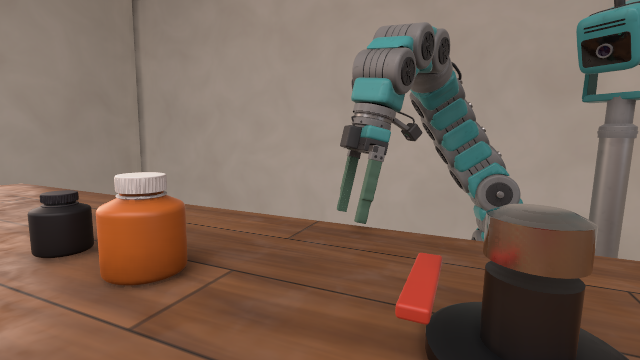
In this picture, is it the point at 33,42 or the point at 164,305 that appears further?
the point at 33,42

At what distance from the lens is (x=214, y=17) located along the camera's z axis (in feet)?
8.87

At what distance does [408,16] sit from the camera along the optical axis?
211.3cm

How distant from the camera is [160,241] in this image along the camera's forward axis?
1.025 feet

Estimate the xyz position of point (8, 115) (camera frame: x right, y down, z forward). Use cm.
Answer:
(-213.8, -44.3, 225.7)

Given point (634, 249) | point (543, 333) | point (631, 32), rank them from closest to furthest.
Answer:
point (543, 333), point (631, 32), point (634, 249)

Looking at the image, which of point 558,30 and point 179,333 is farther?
point 558,30

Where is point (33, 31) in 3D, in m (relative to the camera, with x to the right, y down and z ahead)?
(-2.052, -1.063, 2.354)

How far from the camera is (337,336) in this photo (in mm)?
237

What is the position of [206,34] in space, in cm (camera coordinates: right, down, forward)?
(-95.1, -121.9, 275.3)

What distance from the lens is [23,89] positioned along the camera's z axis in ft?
7.62

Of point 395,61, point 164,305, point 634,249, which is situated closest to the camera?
point 164,305

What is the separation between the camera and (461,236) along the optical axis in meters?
2.14

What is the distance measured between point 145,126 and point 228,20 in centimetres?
131.7

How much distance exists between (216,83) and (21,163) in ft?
4.91

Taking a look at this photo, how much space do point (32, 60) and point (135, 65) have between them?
2.795 feet

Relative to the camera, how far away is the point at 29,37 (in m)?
2.33

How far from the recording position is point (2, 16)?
2193 millimetres

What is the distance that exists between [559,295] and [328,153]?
7.476 ft

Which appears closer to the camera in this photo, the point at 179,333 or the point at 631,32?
the point at 179,333

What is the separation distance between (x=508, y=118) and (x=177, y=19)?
272.7cm

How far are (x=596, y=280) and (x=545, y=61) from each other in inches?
77.46

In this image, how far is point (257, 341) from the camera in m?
0.23
